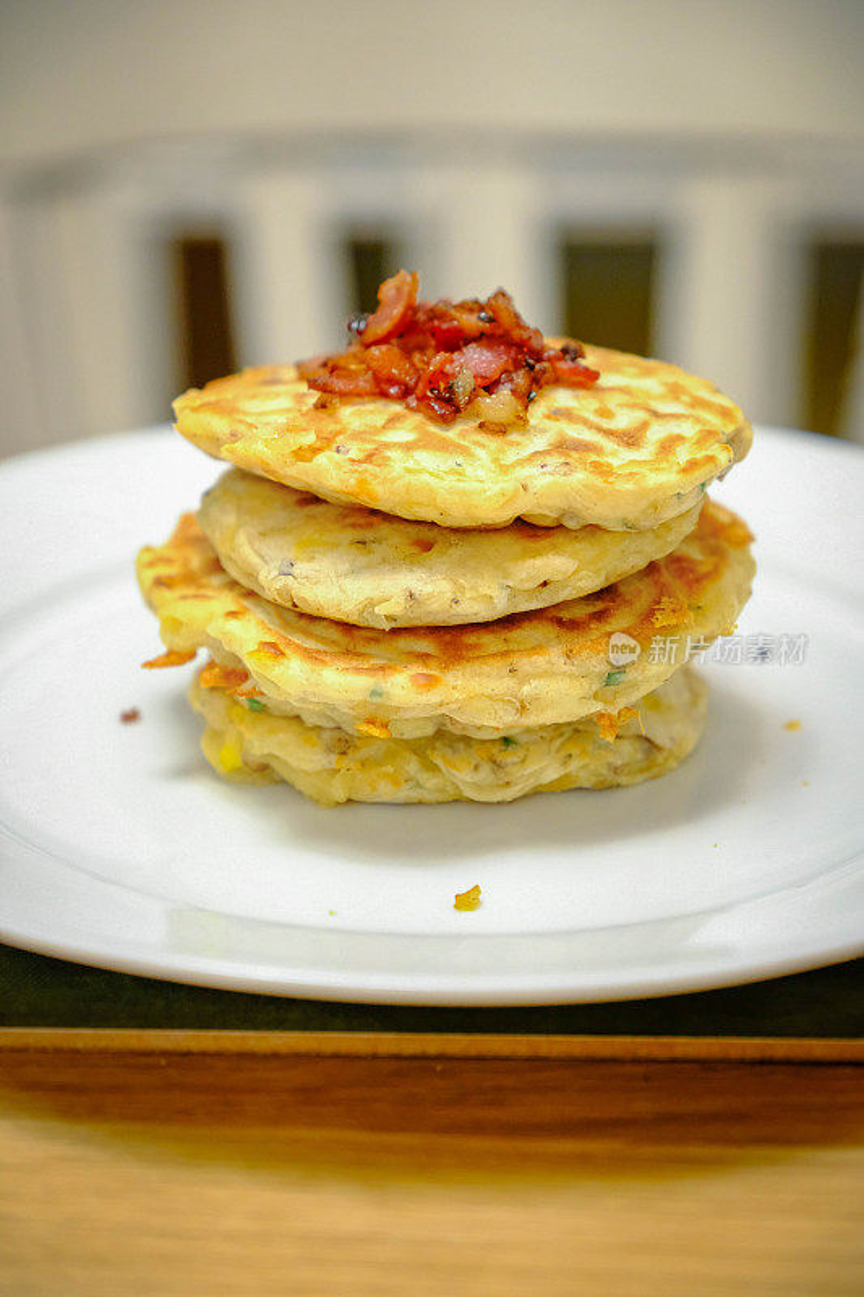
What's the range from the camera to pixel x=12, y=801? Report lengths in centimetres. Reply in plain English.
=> It's roughly 32.0 centimetres from the lens.
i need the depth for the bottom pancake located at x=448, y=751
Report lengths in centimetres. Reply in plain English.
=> It's 31.8 centimetres away.
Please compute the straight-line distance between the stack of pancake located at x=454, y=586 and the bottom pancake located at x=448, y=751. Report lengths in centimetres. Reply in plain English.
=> It comes to 3.6 centimetres.
